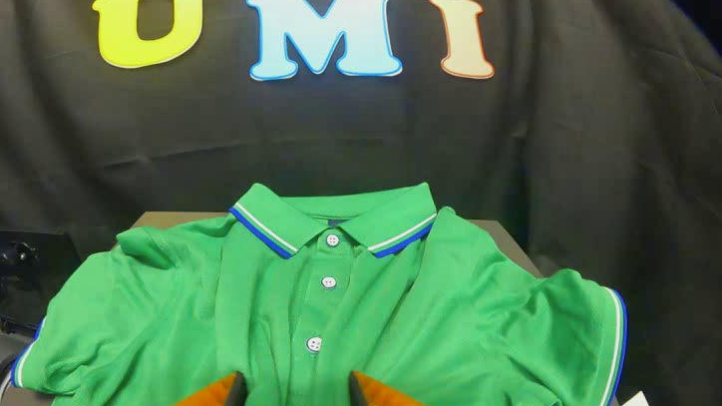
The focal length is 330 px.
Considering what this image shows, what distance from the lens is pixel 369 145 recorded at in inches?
31.95

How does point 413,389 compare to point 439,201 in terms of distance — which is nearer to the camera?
point 413,389

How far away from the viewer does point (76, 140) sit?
0.58 meters

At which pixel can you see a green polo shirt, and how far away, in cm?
[326,324], 16.6 cm

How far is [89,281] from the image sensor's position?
164mm

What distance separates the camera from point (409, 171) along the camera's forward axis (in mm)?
856

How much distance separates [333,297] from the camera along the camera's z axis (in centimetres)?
18.8

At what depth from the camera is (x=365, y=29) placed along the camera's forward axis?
0.69 meters

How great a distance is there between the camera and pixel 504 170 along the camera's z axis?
0.88 metres

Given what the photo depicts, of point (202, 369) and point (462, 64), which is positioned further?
point (462, 64)

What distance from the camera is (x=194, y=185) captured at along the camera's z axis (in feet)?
2.46

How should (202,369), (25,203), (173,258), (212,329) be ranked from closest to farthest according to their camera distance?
(202,369) → (212,329) → (173,258) → (25,203)

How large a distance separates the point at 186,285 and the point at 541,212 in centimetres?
86.7

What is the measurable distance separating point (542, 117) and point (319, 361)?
0.89 metres

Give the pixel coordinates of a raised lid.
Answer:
(11,265)

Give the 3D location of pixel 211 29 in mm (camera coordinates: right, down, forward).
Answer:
(-326, -503, 628)

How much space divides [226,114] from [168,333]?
0.70 meters

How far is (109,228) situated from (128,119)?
1.139 feet

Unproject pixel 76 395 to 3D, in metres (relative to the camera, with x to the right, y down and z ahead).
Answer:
(-0.132, 0.101, 0.082)
